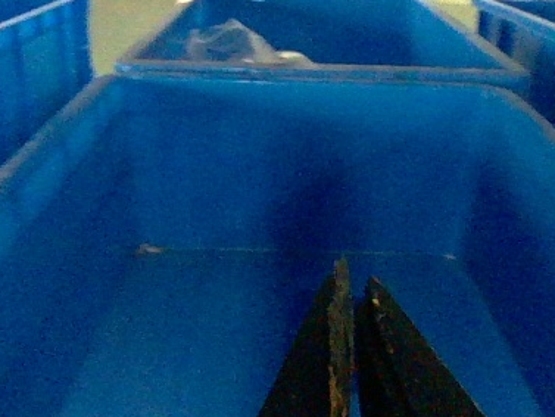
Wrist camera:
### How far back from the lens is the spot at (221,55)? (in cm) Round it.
70 centimetres

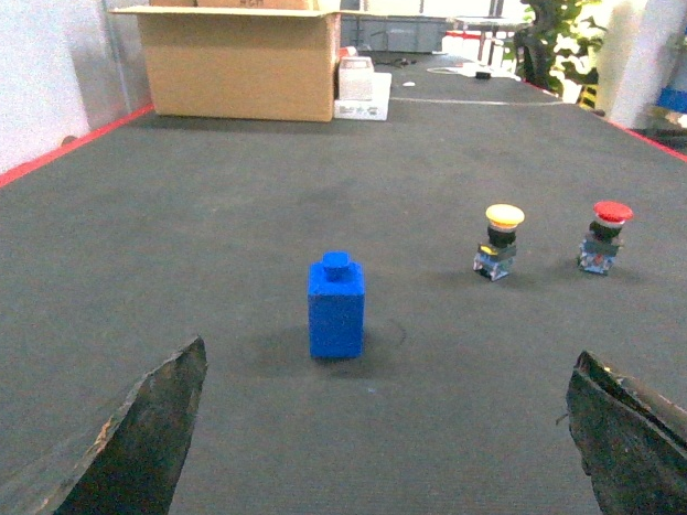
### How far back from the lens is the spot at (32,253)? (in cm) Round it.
56 centimetres

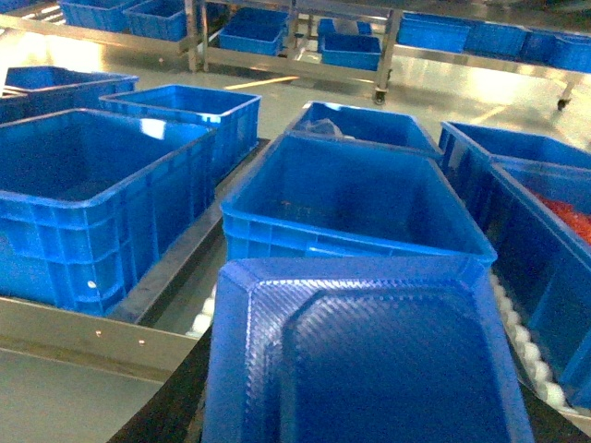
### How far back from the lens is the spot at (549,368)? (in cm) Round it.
49 centimetres

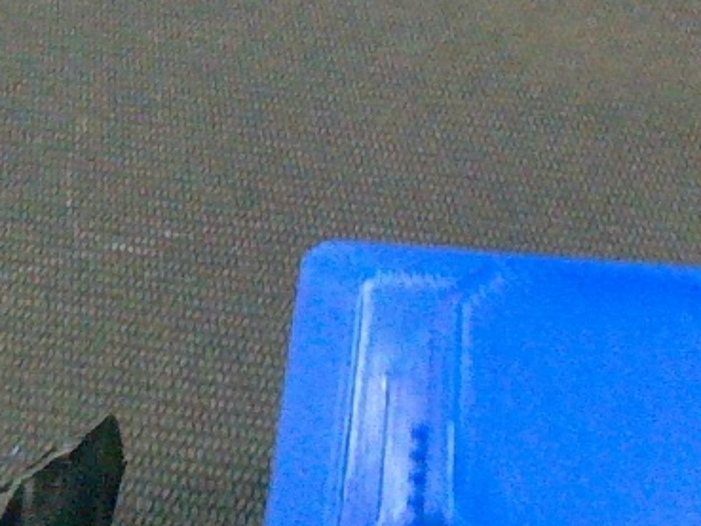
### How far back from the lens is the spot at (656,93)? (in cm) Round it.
18 centimetres

